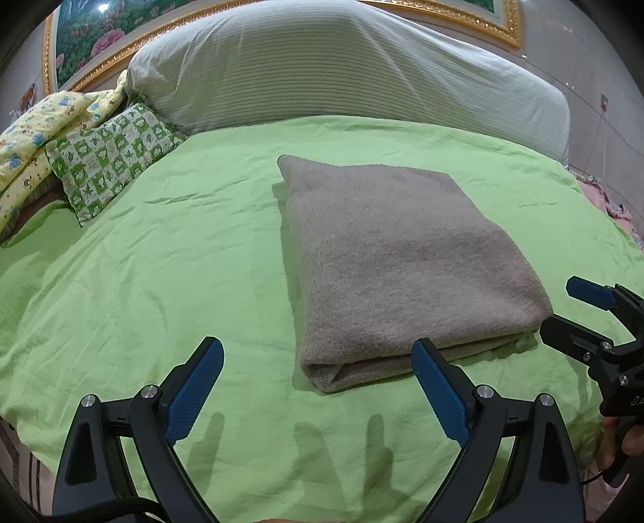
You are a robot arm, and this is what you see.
The camera's distance to the big grey-striped bolster located at (345,68) comes out to 41 cm.
Between the spot at (503,151) and the lime-green sheet located at (169,257), the nearer to the camera turns out to be the lime-green sheet located at (169,257).
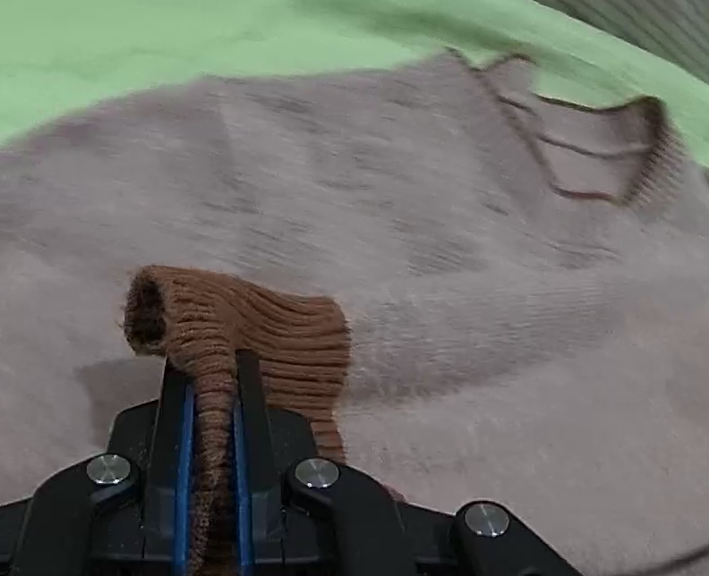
The camera's distance to the beige knit sweater located at (448,248) comes out to 17 cm.
Between the spot at (352,39) and the spot at (226,138), the nearer to the camera turns out to be the spot at (226,138).
